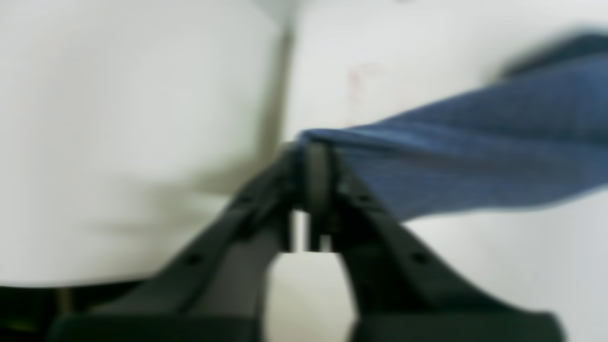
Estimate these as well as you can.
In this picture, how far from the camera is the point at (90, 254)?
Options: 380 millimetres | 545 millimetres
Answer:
380 millimetres
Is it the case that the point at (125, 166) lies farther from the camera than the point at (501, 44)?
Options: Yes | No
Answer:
Yes
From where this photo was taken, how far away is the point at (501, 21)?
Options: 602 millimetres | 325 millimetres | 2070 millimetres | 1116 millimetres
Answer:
325 millimetres
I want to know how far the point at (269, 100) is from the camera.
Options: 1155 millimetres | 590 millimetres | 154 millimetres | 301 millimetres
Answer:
590 millimetres
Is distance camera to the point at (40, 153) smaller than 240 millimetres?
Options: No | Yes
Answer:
No
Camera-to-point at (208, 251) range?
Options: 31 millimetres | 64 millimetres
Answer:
64 millimetres
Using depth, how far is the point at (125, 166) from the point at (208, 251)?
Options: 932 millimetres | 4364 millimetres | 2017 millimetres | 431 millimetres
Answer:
431 millimetres
